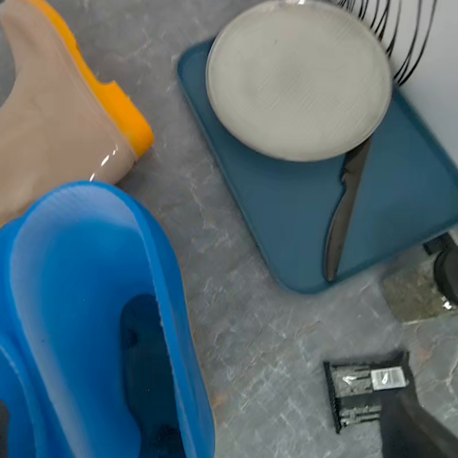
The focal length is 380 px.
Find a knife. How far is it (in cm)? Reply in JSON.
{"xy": [357, 157], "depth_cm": 41.8}
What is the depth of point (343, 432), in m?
0.333
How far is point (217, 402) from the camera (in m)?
0.347
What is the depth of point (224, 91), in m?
0.439
